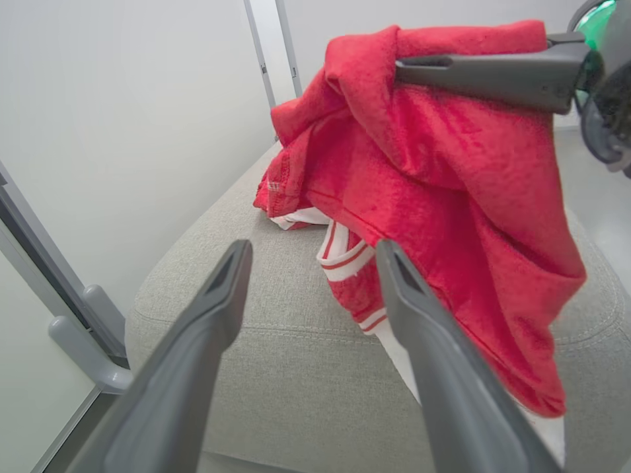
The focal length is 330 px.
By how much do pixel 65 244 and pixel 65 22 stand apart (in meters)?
0.410

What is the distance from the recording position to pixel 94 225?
62.9 centimetres

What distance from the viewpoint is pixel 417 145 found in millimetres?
152

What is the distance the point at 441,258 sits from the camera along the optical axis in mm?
175

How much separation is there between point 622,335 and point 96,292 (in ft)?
2.504

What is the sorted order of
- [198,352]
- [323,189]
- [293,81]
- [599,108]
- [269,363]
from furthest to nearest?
[293,81], [269,363], [323,189], [599,108], [198,352]

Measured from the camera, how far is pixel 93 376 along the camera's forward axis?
24.06 inches

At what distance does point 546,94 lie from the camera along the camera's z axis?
12.3 centimetres

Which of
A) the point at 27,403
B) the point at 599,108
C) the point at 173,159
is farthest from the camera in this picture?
the point at 173,159

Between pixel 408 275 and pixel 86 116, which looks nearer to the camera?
pixel 408 275

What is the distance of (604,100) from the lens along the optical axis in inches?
4.30

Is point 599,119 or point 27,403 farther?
point 27,403

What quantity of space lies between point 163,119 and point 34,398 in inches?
24.86

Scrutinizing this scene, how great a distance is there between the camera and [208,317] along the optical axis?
7.9 cm

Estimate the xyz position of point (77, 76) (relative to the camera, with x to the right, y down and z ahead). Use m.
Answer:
(-0.450, -0.304, 0.592)

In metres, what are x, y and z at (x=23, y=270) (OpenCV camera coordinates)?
(-0.468, 0.055, 0.511)

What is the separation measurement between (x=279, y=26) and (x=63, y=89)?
1000mm

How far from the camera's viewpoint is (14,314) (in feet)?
1.624

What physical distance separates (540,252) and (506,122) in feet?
0.201

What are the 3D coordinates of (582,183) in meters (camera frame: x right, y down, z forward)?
(0.792, -0.157, 0.904)

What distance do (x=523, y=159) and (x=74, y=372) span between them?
0.744 m

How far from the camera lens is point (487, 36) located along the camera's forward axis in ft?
0.455

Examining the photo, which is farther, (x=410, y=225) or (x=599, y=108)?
(x=410, y=225)
